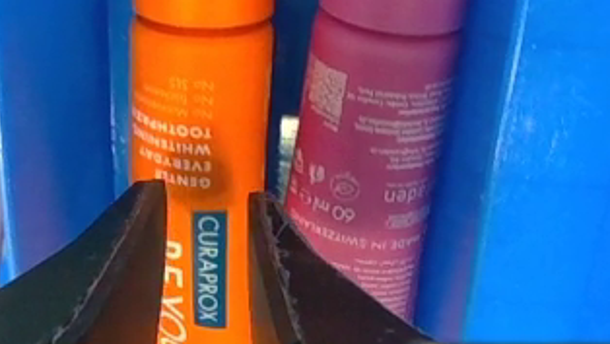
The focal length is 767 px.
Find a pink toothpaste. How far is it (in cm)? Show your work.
Position in the image: (389, 72)
Edge pixels: (305, 86), (446, 110)
Span in pixels = sqrt((446 - 305)^2 + (110 - 86)^2) = 143 px
Real span: about 2.8 cm
Depth = focal length * real span / span in pixels = 767 * 2.8 / 143 = 15.0 cm
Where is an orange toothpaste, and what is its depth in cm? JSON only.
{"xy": [199, 51], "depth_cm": 14.9}
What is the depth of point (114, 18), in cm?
17.9
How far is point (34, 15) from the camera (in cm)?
14.1
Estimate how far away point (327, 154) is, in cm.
15.5
